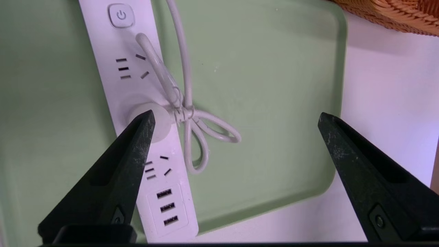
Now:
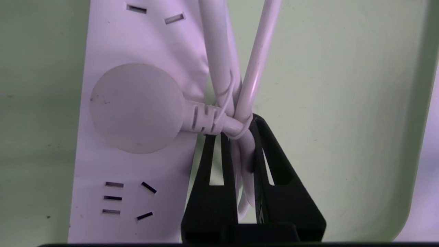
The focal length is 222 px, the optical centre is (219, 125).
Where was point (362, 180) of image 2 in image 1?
[305, 152]
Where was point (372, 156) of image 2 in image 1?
[310, 136]
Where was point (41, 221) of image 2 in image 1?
hidden
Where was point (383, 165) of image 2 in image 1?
[318, 142]
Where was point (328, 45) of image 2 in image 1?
[280, 67]
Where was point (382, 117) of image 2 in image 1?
[315, 111]
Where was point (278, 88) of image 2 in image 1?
[251, 92]
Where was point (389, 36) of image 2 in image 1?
[316, 62]
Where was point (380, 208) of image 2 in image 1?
[318, 171]
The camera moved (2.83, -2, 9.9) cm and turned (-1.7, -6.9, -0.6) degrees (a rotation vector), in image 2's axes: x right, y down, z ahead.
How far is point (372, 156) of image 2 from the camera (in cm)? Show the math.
Same point in image 1: (310, 136)
Lens distortion: small
Without the rotation = (310, 136) rotated by (1.7, 6.9, 0.6) degrees = (343, 131)
Parallax in x = 343 − 372 = -29 px
Pixels from centre = 343 − 219 = 124 px
Depth = (focal length × move right − pixels from centre × move ahead) ÷ parallax = (222 × 2.83 − 124 × 9.9) ÷ (-29) = (628.26 − 1227.6) ÷ (-29) = -599.34 ÷ (-29) = 20.7 cm
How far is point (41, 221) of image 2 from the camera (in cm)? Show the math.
Same point in image 1: hidden, so can't triangulate
Depth ≈ 11.5 cm
